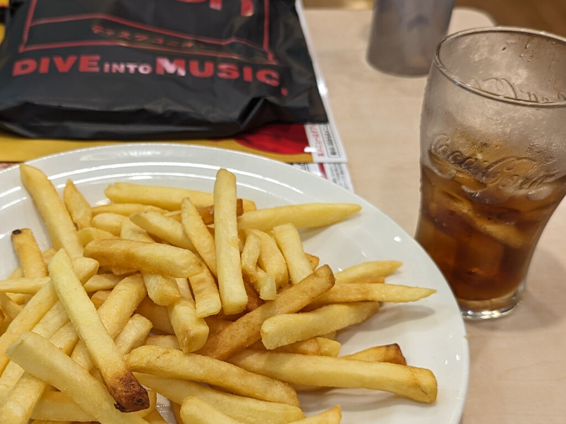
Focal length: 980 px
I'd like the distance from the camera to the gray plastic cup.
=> I'd estimate 62.3 cm.
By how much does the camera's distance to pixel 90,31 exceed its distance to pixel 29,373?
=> Pixel 90,31 is farther by 21.3 cm.
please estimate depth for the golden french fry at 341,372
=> Around 40.4 cm.
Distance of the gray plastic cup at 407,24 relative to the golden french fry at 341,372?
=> Approximately 29.6 cm.
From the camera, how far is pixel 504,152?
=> About 43.6 cm.
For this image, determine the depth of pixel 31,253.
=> Somewhere near 45.4 cm.
